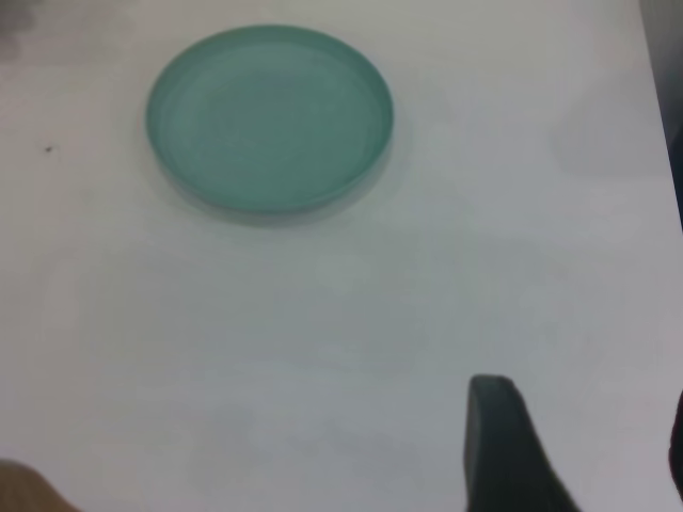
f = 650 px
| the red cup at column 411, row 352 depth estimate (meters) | Not in view. |
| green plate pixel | column 270, row 115 |
